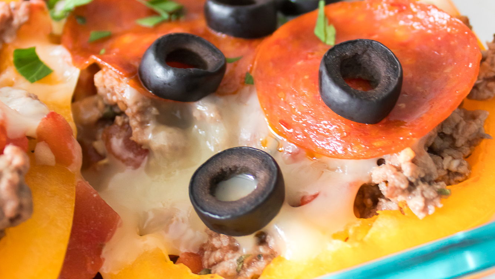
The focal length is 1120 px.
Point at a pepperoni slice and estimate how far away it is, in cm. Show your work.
Pixel: (417, 52)
Opposite edges: (260, 97), (478, 52)
Size in the image = sqrt((478 - 260)**2 + (97 - 52)**2) = 223 px
Actual size ~ 4.0 cm
Distance = focal length * actual size / size in the image = 1120 * 4.0 / 223 = 20.1 cm
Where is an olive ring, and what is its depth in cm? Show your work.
Pixel: (242, 207)
Opposite edges: (193, 208), (281, 174)
Size in the image = sqrt((281 - 193)**2 + (208 - 174)**2) = 94 px
Actual size ~ 1.6 cm
Distance = focal length * actual size / size in the image = 1120 * 1.6 / 94 = 19.1 cm
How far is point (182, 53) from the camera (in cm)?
20.8
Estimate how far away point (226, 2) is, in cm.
21.9
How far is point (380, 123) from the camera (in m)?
0.194
